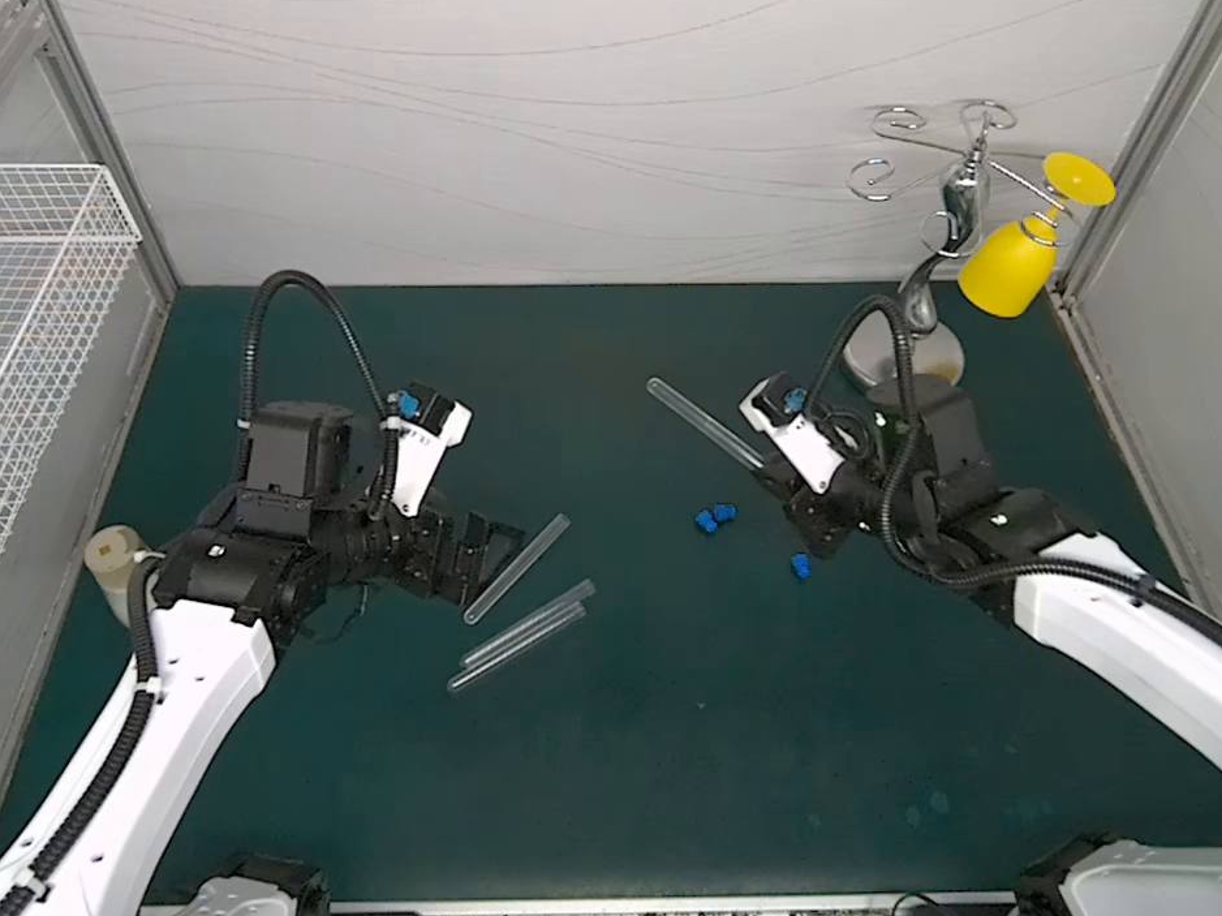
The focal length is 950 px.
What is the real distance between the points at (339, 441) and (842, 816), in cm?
55.1
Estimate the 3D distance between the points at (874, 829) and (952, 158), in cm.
62.9
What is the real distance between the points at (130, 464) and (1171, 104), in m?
1.222
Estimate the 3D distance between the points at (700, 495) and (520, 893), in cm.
35.8
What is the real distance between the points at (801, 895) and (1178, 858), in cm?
30.5
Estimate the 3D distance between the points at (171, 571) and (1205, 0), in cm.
109.6
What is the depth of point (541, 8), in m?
0.952
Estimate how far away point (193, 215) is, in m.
1.174
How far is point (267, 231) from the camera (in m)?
1.202
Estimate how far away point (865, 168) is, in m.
0.958
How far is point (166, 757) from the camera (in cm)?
46.3
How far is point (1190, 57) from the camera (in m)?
1.010
